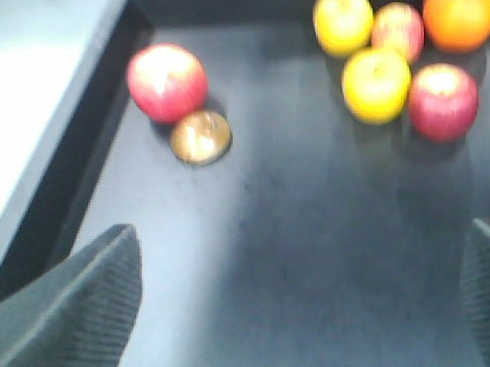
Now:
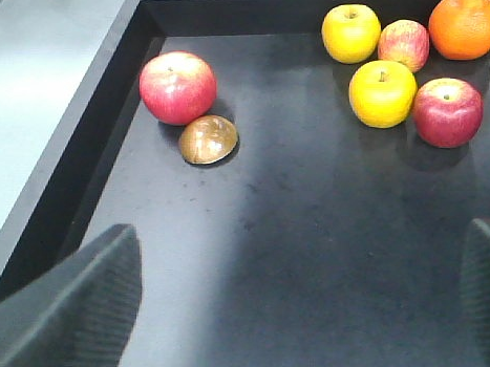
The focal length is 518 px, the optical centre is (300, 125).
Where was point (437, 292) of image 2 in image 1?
[434, 288]
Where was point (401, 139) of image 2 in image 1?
[396, 132]
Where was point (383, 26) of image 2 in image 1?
[376, 14]
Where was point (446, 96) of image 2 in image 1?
[441, 89]
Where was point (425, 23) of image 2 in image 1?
[419, 11]
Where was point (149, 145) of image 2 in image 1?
[140, 143]
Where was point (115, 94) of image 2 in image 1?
[105, 92]
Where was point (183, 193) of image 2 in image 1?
[175, 192]
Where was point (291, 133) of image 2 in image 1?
[284, 128]
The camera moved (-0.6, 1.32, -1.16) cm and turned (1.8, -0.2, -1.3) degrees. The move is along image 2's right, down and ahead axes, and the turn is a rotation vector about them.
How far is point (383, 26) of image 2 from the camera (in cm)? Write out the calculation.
Same point in image 1: (376, 14)
Lens distortion: small
With the camera's turn undone = (376, 14) rotated by (-1.8, 0.2, 1.3) degrees = (380, 33)
Disparity in y = 33 - 26 = 7 px, too small to triangulate
Estimated depth ~ 77.9 cm
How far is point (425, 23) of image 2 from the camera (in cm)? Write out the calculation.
Same point in image 1: (419, 11)
Lens distortion: small
With the camera's turn undone = (419, 11) rotated by (-1.8, 0.2, 1.3) degrees = (423, 31)
Disparity in y = 31 - 23 = 8 px, too small to triangulate
Estimated depth ~ 77.1 cm
